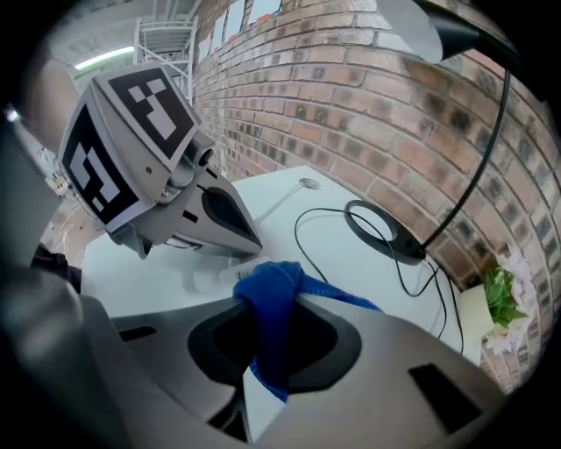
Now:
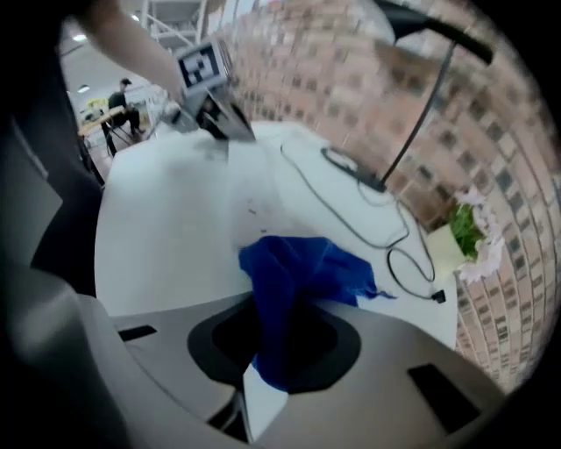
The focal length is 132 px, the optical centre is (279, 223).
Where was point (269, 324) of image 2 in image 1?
on the gripper
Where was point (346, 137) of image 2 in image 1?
[371, 182]
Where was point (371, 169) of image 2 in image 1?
[404, 225]
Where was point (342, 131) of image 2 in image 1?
[365, 175]
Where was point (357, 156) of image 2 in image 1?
[385, 208]
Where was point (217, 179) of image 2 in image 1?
hidden
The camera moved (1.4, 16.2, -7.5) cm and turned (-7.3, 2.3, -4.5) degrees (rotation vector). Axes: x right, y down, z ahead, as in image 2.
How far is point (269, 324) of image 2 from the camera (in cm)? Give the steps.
Match in image 1: it moves with the camera, so can't triangulate
Depth ≈ 7.3 cm
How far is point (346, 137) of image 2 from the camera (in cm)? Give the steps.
Match in image 1: (371, 182)
Lens distortion: too large to triangulate
Depth ≈ 36.4 cm
